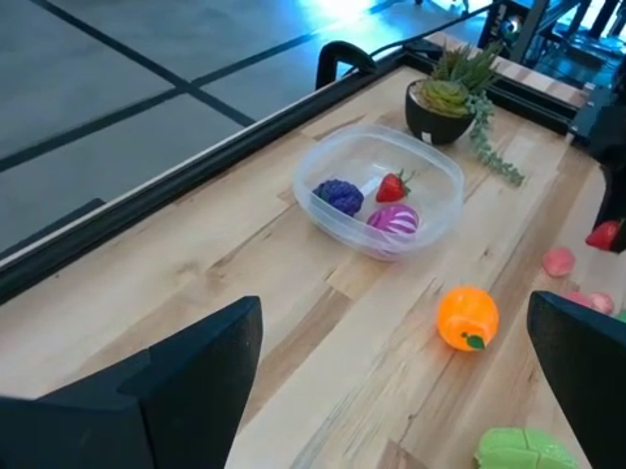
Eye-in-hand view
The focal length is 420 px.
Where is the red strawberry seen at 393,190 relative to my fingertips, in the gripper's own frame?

0.031 meters right, then 0.055 meters down, then 0.368 meters forward

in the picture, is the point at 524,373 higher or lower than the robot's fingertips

lower

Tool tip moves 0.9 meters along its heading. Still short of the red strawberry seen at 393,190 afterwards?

no

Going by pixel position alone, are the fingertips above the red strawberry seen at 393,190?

no

